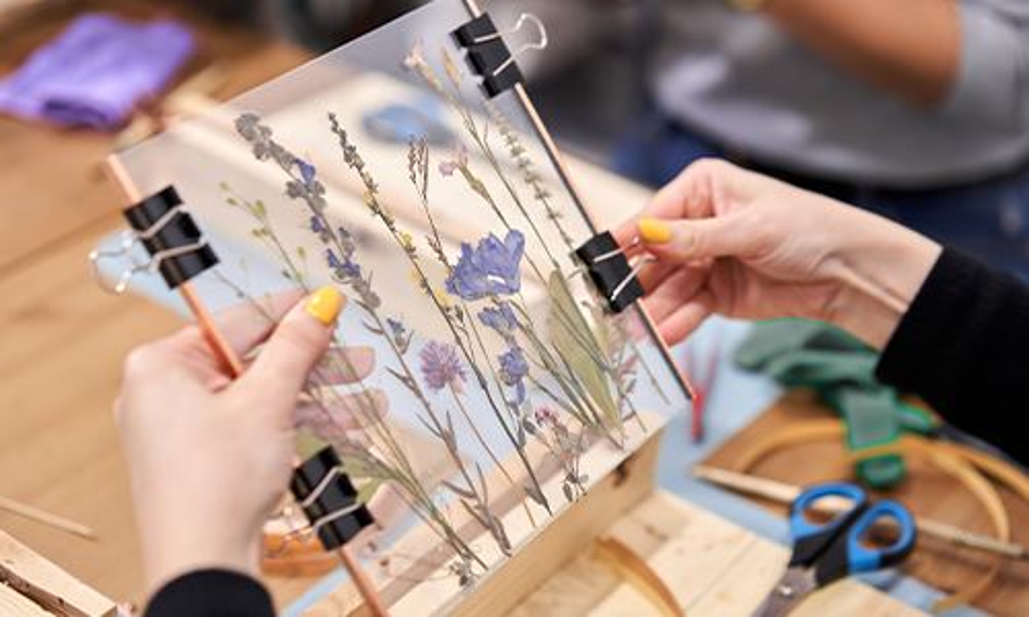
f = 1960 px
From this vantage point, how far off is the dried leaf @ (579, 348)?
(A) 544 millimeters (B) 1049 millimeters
B
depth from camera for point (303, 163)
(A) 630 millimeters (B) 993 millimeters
B
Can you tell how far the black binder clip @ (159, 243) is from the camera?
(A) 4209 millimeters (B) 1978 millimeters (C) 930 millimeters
C
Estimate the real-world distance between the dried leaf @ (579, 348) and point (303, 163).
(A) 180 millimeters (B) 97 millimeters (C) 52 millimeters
A
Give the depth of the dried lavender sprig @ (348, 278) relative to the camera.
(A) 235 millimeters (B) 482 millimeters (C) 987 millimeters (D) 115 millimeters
C
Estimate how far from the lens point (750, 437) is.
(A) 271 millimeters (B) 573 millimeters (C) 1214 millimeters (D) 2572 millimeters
C
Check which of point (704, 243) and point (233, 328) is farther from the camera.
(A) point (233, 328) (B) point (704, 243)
B
